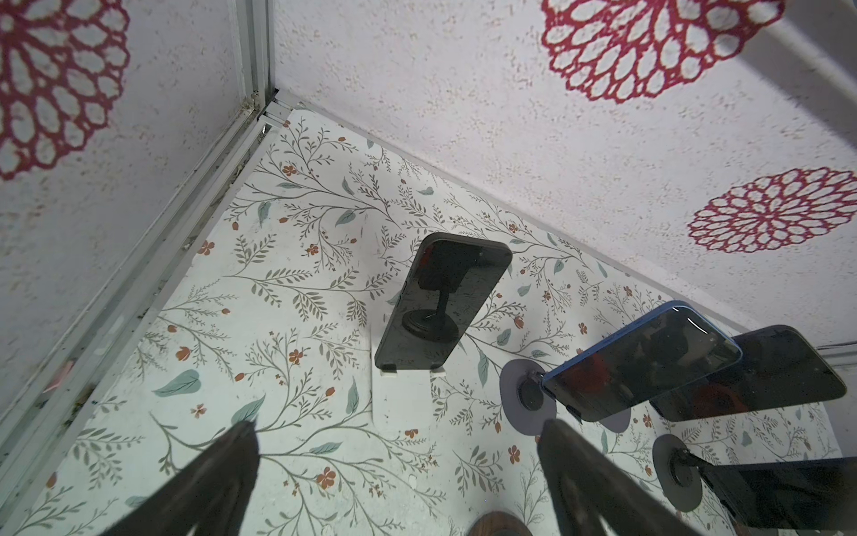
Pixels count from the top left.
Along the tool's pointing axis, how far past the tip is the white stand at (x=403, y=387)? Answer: 6.3 inches forward.
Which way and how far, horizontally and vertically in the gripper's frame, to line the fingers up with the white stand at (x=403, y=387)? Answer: The alignment correction needed for the white stand at (x=403, y=387) in the tool frame is 0.2 inches to the left and 6.2 inches down.
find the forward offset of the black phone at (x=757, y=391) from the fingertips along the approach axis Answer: Roughly 5.9 inches ahead of the tips.
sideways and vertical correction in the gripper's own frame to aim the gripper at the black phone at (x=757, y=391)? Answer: It's 13.6 inches to the right and 5.9 inches down.
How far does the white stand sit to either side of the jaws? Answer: Should be 0.2 inches to the left.
